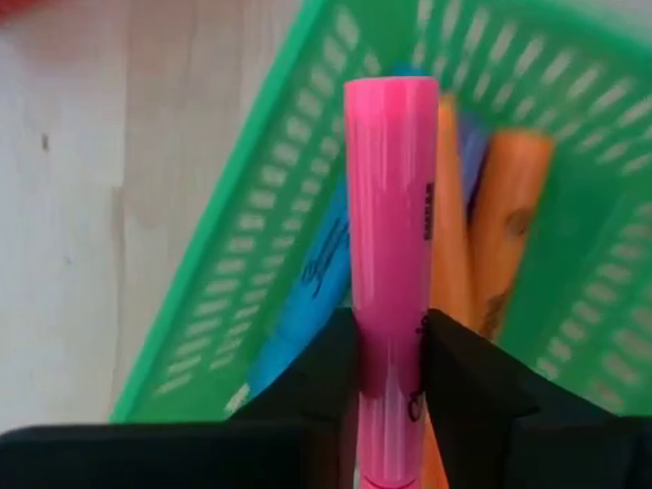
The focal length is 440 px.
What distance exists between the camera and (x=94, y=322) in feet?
0.623

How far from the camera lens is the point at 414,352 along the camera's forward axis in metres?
0.092

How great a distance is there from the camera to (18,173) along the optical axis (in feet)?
0.623

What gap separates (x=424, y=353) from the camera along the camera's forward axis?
0.092m

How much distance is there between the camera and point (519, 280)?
0.147m

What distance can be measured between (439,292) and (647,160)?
0.255ft

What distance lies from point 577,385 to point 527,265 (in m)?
0.044

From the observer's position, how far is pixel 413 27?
139 millimetres

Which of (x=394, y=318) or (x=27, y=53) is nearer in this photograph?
(x=394, y=318)

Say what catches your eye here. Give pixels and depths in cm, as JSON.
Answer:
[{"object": "pink marker", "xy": [390, 204], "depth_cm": 8.4}, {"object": "green basket", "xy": [613, 204], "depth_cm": 13.7}]

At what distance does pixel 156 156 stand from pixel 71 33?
0.060 metres

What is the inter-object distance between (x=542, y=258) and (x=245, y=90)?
12.1 centimetres

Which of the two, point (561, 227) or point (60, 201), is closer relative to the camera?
point (561, 227)

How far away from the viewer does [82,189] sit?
0.184 meters

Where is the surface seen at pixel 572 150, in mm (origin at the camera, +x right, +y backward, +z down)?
(79, -136, -30)

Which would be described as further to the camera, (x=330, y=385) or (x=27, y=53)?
(x=27, y=53)

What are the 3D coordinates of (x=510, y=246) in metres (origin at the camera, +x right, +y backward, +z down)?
(0.055, -0.130, 0.001)

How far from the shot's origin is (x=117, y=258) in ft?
0.604
